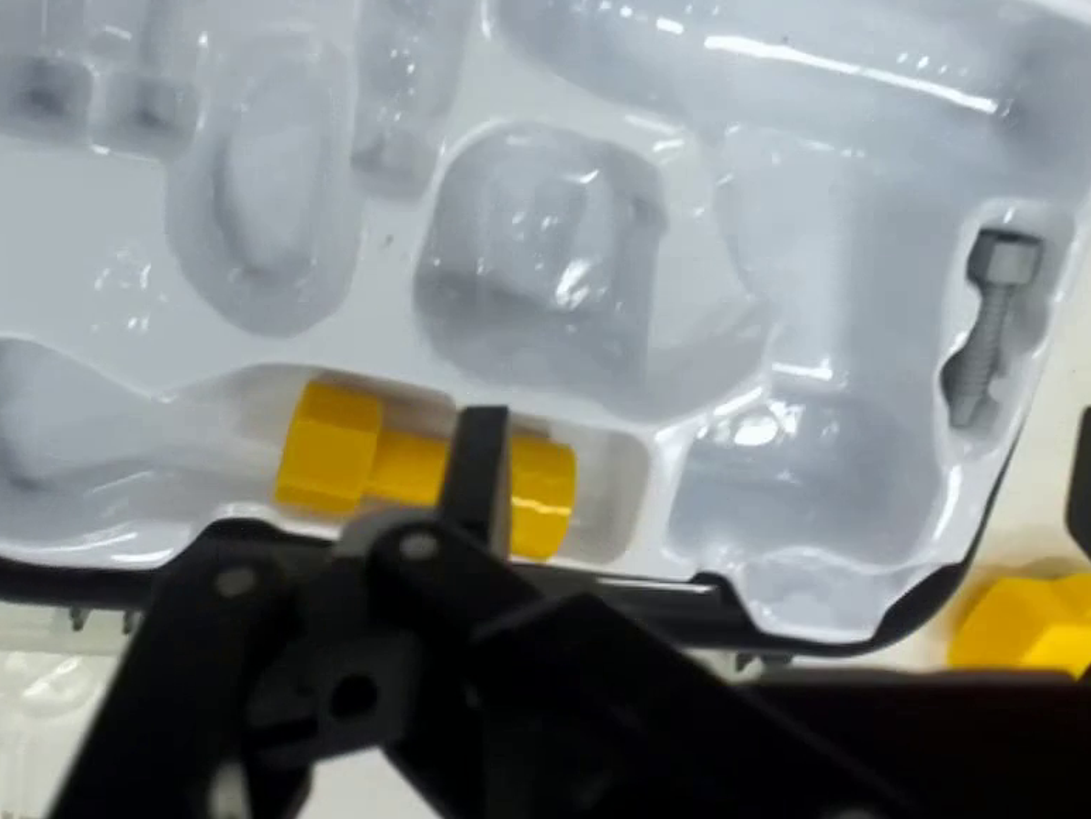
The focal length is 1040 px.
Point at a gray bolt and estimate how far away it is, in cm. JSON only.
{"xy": [1007, 252], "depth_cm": 26.0}
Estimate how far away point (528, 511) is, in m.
0.242
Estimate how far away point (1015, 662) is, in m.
0.335
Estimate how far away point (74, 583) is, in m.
0.237
